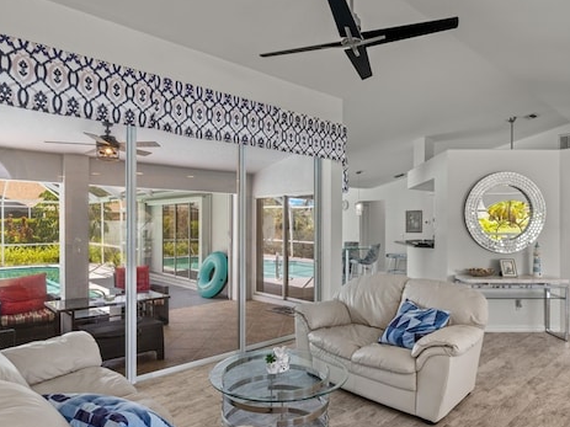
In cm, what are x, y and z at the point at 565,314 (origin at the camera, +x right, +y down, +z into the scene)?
(331, 119, 466)

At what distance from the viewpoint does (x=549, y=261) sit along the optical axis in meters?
5.10

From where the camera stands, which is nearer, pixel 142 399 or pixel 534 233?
pixel 142 399

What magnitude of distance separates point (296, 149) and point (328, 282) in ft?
5.52

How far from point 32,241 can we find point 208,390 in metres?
1.79

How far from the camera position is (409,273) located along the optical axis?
23.3 ft

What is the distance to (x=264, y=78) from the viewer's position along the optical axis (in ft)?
14.4

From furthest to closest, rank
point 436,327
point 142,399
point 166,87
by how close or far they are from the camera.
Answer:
point 166,87, point 436,327, point 142,399

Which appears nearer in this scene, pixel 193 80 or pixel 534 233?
pixel 193 80

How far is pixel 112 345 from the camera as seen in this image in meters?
3.59

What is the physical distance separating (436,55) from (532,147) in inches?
198

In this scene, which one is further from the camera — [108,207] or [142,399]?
[108,207]

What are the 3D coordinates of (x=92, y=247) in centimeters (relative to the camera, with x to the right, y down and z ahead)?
(-158, 29, 355)

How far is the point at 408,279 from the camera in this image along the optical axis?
143 inches

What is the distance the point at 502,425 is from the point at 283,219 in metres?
3.10

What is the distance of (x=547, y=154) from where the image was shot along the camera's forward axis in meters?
5.15

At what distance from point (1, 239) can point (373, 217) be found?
9.80 metres

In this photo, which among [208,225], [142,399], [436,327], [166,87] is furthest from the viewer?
[208,225]

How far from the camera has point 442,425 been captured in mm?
2663

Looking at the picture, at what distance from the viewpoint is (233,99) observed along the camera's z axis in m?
4.02

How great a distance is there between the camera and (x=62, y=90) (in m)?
3.02

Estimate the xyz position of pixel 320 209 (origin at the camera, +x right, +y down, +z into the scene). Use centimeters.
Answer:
(45, -4, 511)

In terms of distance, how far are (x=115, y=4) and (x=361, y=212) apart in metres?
9.19
